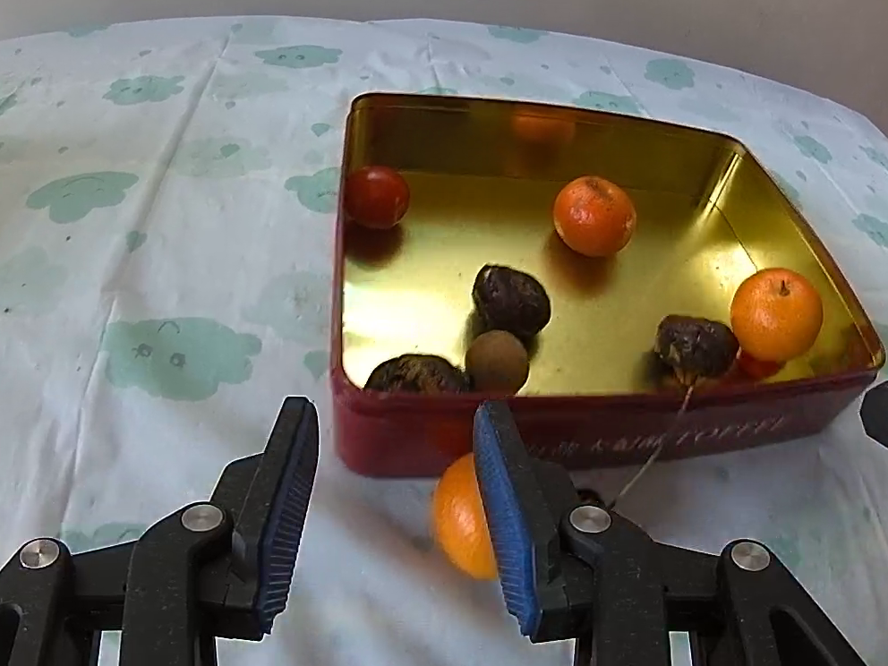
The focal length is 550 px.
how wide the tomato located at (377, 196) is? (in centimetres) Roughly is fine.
About 3 cm.
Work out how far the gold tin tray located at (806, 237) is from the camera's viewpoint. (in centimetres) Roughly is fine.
About 22 cm.
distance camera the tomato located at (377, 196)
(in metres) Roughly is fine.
About 0.25 m.
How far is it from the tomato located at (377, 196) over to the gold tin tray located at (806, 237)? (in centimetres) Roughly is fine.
About 22 cm.
